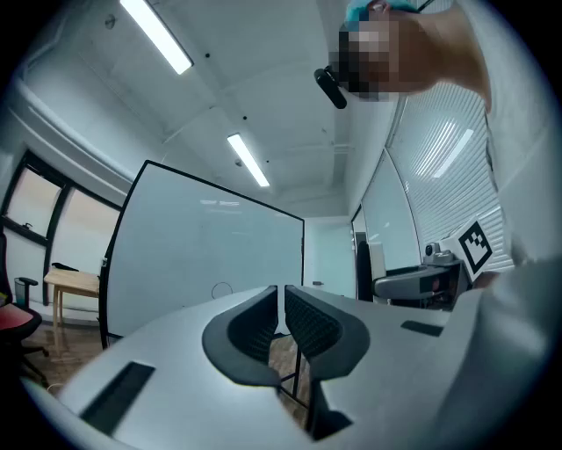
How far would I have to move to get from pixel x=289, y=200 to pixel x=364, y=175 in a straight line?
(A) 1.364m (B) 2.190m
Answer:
B
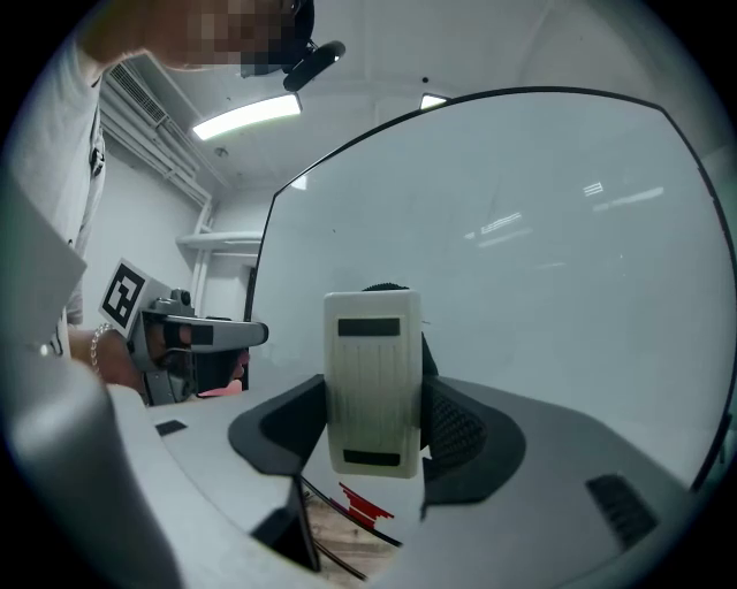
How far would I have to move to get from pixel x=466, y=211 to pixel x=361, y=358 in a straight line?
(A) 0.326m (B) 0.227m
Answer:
B
